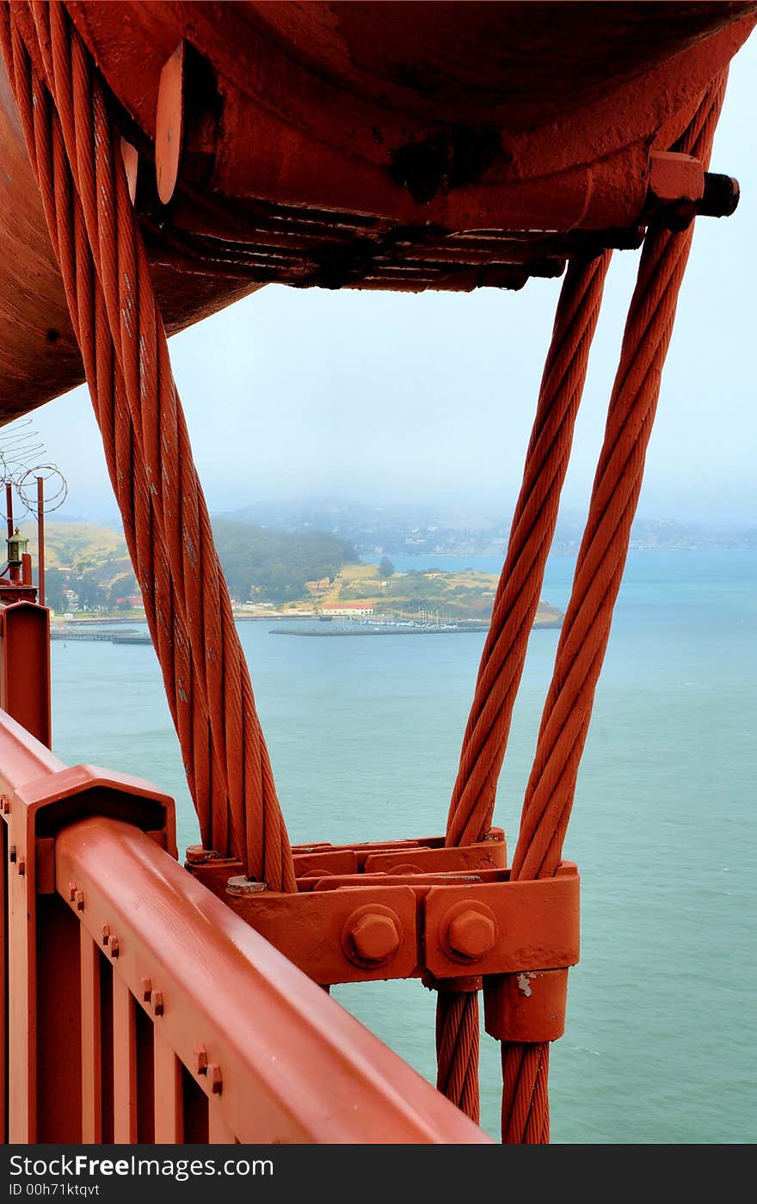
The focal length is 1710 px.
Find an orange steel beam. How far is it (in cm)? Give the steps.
Position in the image: (232, 1011)
Edge pixels: (56, 856), (485, 1141)
Span in pixels = √((485 − 56)² + (1141 − 856)²) = 515 px
Real span ≈ 49.6 cm
Distance from the camera = focal length × real span / span in pixels = 1710 × 49.6 / 515 = 164.7 cm
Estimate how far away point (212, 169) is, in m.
1.981
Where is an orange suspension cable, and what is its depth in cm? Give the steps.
Position in the image: (596, 598)
Edge pixels: (502, 1133), (718, 78)
Span in pixels = √((718 − 502)² + (1133 − 78)²) = 1077 px
Real span ≈ 146.7 cm
Distance from the camera = focal length × real span / span in pixels = 1710 × 146.7 / 1077 = 232.9 cm
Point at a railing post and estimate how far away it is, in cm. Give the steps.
Position in the image: (92, 1041)
Edge pixels: (82, 927), (92, 1144)
Span in pixels = √((92 − 82)² + (1144 − 927)²) = 217 px
Real span ≈ 26.5 cm
Distance from the camera = focal length × real span / span in pixels = 1710 × 26.5 / 217 = 208.8 cm
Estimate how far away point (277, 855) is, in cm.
218.4
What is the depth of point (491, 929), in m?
2.291
